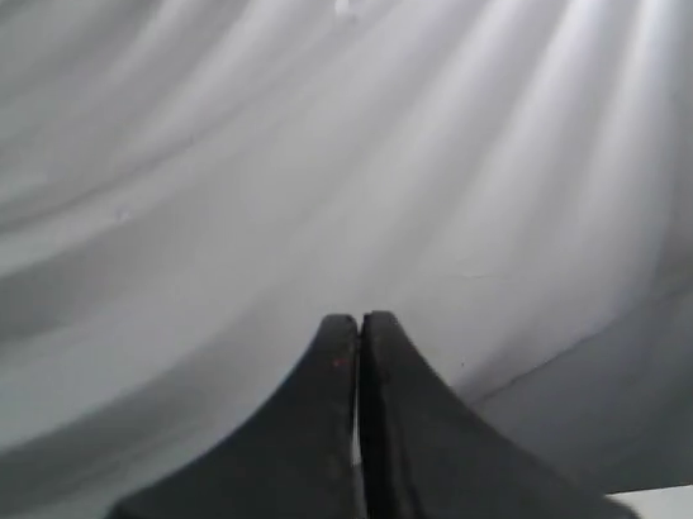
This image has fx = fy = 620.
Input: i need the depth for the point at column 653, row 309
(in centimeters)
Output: 107.5 centimeters
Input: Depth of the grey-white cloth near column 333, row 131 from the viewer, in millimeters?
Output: 867 millimeters
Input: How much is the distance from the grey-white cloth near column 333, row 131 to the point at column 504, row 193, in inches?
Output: 11.2 inches
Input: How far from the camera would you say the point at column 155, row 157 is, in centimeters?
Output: 83.2 centimeters
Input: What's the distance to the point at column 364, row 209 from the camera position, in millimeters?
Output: 912 millimeters
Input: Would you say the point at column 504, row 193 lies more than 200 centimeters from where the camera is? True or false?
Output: False
